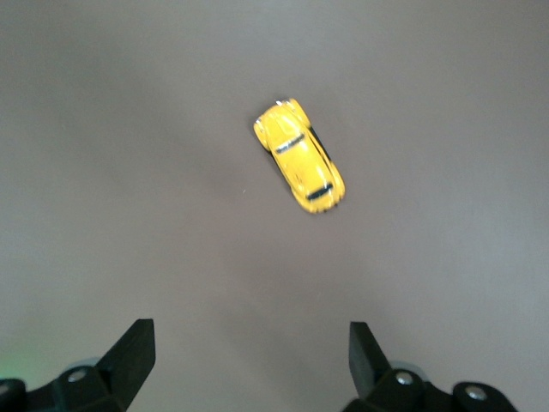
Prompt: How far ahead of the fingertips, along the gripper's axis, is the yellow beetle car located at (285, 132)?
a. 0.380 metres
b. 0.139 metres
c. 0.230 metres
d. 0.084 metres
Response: b

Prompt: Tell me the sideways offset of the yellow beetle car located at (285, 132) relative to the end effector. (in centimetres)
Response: right 2.0 centimetres

